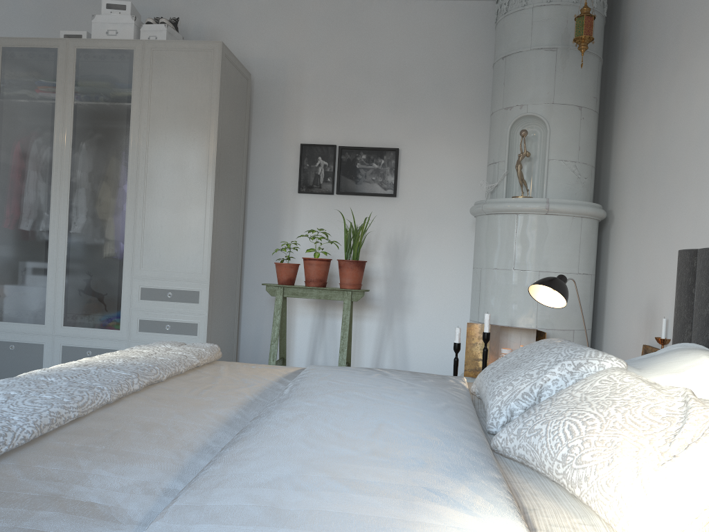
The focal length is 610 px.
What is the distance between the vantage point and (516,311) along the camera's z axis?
3394 millimetres

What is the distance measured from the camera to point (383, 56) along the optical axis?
166 inches

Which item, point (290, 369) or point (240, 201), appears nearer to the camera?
point (290, 369)

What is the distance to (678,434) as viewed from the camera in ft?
3.29

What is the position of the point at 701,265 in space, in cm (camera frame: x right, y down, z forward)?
(115, -4, 203)

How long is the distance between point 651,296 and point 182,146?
266 cm

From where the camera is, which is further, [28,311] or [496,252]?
[28,311]

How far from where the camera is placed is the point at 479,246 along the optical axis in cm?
362

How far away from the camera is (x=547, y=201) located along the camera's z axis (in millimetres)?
3331

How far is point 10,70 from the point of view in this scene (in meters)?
6.30

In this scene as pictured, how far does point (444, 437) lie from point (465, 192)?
10.3 feet

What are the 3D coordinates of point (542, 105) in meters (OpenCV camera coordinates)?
(1.04, -0.95, 3.40)

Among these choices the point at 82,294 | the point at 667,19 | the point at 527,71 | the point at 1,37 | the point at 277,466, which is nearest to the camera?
the point at 277,466

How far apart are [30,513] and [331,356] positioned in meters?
3.40

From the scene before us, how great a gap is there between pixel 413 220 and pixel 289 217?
86 cm

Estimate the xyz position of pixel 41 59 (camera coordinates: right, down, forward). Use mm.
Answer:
(-3506, -2437, 6886)

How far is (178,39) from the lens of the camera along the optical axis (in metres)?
3.92

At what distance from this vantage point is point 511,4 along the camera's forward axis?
3.53 meters

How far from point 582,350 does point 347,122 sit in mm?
3030

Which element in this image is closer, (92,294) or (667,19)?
(667,19)

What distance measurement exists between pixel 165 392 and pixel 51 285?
8.17 ft

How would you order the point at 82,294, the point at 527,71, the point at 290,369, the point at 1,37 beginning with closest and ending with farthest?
the point at 290,369 → the point at 527,71 → the point at 1,37 → the point at 82,294

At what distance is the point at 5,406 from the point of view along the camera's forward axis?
1232mm
